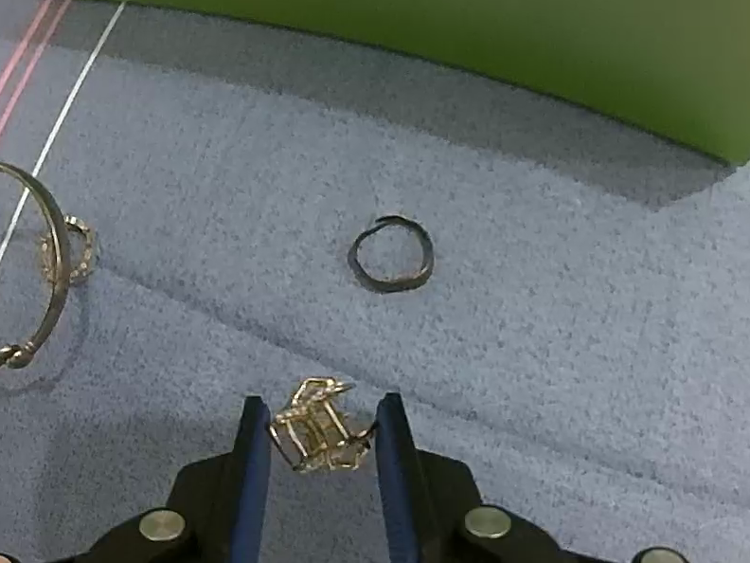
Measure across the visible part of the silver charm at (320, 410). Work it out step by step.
Actual size ≈ 2.1 cm
Edges: (319, 376), (323, 471)
Size in pixels = sqrt((323 - 319)^2 + (471 - 376)^2) = 95 px
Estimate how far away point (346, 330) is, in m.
0.150
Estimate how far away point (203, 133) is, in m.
0.174
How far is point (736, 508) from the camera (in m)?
0.115
